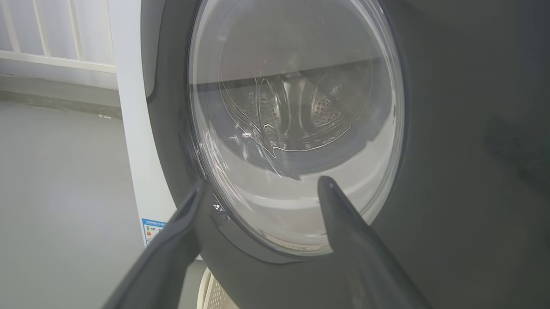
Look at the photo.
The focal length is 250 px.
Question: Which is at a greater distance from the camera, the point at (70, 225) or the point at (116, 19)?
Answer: It's the point at (70, 225).

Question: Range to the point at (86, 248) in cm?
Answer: 57.8 cm.

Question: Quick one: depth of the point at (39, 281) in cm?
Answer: About 49.1 cm.

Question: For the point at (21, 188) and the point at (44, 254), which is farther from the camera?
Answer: Looks like the point at (21, 188).

